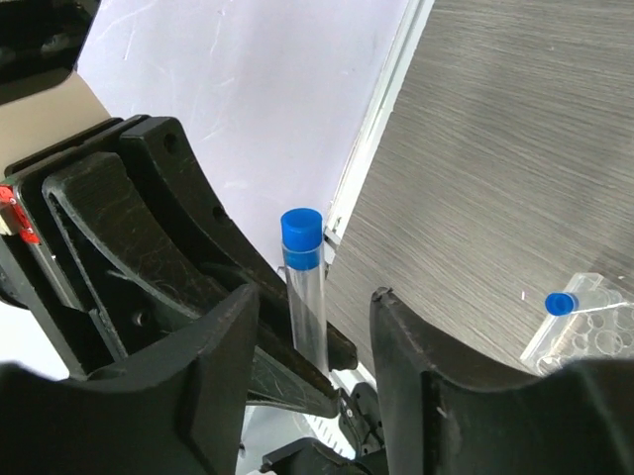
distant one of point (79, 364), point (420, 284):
point (420, 284)
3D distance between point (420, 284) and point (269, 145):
237 mm
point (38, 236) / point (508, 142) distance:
341 mm
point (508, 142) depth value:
354 mm
